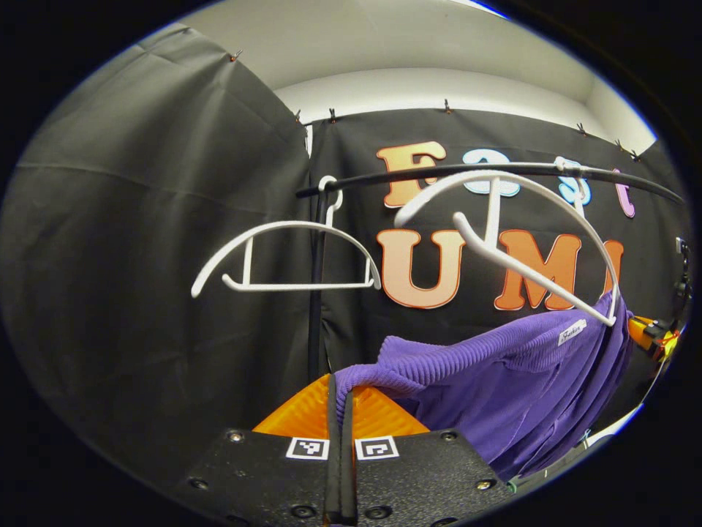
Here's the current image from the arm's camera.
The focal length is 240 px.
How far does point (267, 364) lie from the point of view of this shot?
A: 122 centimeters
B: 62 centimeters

B

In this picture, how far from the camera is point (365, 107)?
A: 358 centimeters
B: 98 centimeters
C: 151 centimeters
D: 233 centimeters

B

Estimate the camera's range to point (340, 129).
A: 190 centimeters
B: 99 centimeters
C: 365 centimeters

B

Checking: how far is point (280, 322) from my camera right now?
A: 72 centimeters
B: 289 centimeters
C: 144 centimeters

A

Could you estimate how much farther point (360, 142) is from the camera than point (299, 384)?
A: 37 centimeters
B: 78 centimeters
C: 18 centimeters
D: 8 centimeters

C

